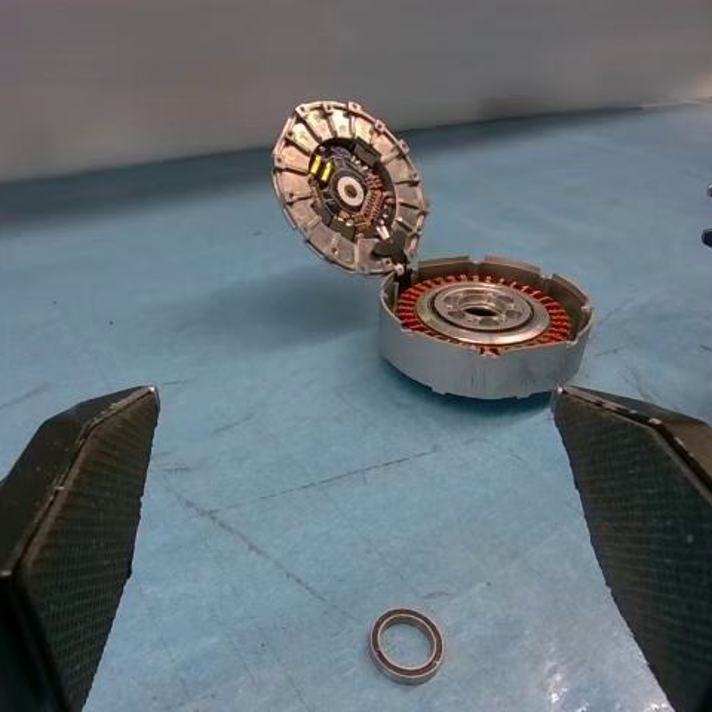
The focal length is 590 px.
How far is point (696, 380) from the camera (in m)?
0.271
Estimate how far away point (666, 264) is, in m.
0.376
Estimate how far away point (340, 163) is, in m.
0.300
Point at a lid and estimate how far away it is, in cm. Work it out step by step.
Pixel: (346, 184)
Endpoints: (280, 137), (419, 239)
Size in the image = √((419 - 280)² + (239 - 137)²) = 172 px
Real size ≈ 8.8 cm
Distance = focal length · real size / size in the image = 590 · 8.8 / 172 = 30.2 cm
